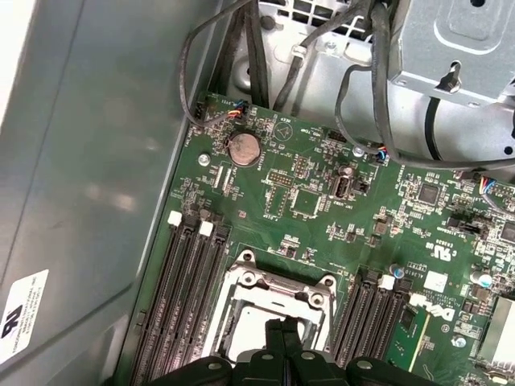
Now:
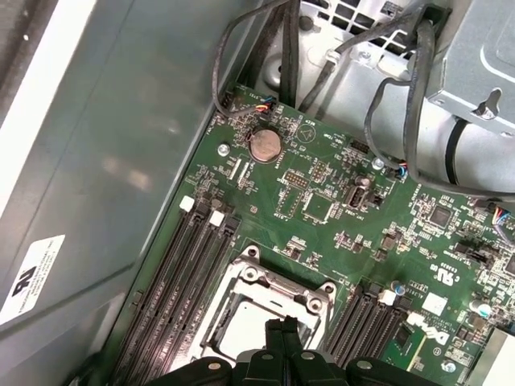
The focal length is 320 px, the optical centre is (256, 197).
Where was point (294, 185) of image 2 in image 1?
[279, 184]
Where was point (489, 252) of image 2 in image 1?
[482, 222]
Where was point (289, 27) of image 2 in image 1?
[251, 29]
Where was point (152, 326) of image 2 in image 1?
[159, 344]
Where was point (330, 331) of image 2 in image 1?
[336, 324]
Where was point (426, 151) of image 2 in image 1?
[406, 131]
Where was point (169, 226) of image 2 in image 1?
[162, 243]
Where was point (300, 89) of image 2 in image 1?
[272, 88]
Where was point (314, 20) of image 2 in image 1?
[275, 18]
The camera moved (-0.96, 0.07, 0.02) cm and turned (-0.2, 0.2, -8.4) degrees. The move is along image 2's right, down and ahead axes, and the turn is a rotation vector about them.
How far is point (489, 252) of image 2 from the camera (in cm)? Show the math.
In image 1: (482, 222)
Lens distortion: small
Without the rotation = (482, 222) rotated by (0.2, -0.2, 8.4) degrees = (474, 253)
Shift in x = 474 - 489 = -15 px
Pixels from centre = 474 - 256 = 218 px
Depth = (focal length * move right - pixels from centre * move ahead) / shift = (320 * (-0.96) - 218 * 0.02) / (-15) = (-307.2 - 4.36) / (-15) = -311.56 / (-15) = 20.8 cm
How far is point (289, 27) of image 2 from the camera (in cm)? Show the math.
In image 1: (251, 29)
Lens distortion: small
Without the rotation = (251, 29) rotated by (0.2, -0.2, 8.4) degrees = (275, 29)
Shift in x = 275 - 289 = -14 px
Pixels from centre = 275 - 256 = 19 px
Depth = (focal length * move right - pixels from centre * move ahead) / shift = (320 * (-0.96) - 19 * 0.02) / (-14) = (-307.2 - 0.38) / (-14) = -307.58 / (-14) = 22.0 cm
